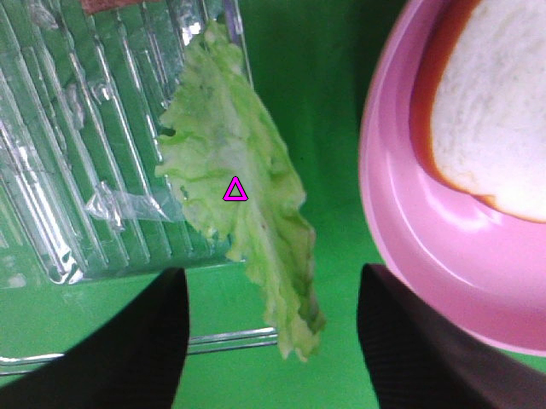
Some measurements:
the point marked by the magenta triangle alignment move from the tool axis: left by 0.6 inches, then up by 0.2 inches
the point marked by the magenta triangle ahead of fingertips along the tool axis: 2.7 inches
